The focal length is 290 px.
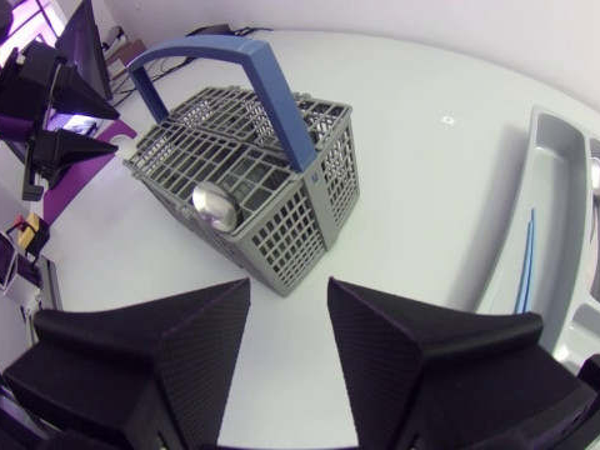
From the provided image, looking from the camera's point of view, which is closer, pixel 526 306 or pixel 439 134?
pixel 526 306

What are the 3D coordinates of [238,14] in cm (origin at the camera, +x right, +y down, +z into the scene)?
(-22.4, -77.1, 81.7)

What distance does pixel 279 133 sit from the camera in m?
0.173

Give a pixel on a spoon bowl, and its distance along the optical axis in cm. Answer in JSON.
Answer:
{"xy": [211, 205], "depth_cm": 16.7}

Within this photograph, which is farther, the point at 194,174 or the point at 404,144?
the point at 404,144

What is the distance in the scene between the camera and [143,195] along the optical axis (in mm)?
429

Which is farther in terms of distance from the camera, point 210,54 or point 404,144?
point 404,144

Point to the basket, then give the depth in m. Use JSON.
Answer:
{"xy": [248, 175], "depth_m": 0.203}

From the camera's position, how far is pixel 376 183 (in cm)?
32.1

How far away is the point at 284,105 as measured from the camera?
6.31 inches

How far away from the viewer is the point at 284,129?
16.8cm

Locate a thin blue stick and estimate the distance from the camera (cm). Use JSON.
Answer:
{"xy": [528, 255], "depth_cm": 21.6}

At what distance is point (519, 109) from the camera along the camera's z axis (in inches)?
13.02

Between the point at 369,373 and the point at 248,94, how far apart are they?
0.909 feet

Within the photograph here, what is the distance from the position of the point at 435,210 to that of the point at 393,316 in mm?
241

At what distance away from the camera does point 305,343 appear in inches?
9.48

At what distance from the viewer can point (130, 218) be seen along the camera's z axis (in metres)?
0.406

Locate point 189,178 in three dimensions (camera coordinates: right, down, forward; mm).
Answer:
(-91, -38, 221)

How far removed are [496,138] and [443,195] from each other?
0.145m

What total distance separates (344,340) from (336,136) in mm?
153
